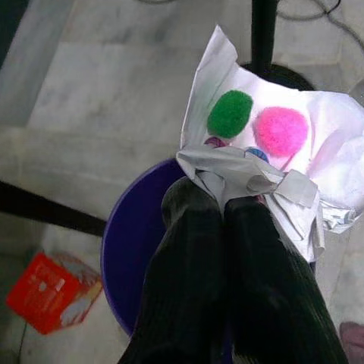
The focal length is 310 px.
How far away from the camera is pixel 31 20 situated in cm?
95.3

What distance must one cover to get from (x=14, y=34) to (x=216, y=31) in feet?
3.51

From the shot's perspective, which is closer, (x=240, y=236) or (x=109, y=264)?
(x=240, y=236)

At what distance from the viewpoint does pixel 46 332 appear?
1.931 feet

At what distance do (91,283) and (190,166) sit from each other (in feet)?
2.04

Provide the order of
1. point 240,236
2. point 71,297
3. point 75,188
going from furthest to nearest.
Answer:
point 75,188 → point 71,297 → point 240,236

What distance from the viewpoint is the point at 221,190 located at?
0.09 m

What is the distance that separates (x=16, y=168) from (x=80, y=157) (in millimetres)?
183

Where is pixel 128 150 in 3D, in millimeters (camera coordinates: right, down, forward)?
(-135, -80, 788)

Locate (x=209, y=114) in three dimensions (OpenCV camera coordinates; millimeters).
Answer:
(10, -25, 115)

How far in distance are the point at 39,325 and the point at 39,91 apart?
2.022 feet

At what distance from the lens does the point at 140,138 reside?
78.9 centimetres

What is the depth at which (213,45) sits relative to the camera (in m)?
0.10

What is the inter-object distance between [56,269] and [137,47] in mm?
609

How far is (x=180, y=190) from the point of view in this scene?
87mm

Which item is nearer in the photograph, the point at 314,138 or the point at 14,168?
the point at 314,138

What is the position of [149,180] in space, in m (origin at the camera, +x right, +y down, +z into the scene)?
(-0.046, -0.003, 0.430)

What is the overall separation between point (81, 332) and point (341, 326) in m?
0.55

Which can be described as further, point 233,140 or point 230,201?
point 233,140

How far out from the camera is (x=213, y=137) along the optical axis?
11.5 centimetres

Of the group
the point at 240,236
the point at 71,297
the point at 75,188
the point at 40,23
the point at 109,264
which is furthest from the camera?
the point at 40,23

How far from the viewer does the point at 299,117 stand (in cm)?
12.2

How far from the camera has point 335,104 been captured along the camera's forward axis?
131 millimetres
